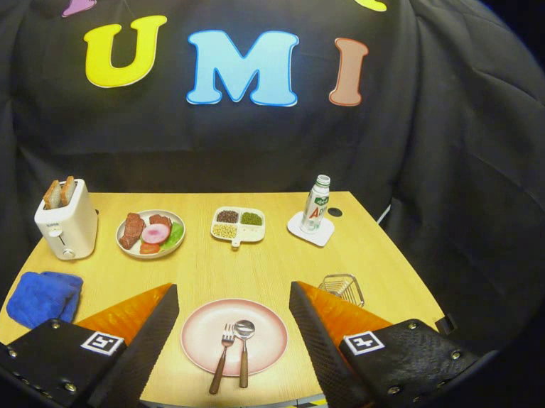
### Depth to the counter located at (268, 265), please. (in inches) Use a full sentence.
The counter located at (268, 265) is at a depth of 22.7 in.

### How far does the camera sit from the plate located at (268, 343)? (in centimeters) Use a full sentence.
Seen from the camera, the plate located at (268, 343) lies at a depth of 36.6 cm.

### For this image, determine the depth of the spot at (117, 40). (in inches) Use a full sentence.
The spot at (117, 40) is at a depth of 17.2 in.

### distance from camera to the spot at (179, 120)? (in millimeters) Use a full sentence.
The depth of the spot at (179, 120) is 671 mm.

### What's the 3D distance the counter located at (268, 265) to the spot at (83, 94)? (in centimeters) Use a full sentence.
A string stretched from the counter located at (268, 265) to the spot at (83, 94) would measure 86.9 cm.

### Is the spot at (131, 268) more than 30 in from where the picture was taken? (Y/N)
N.

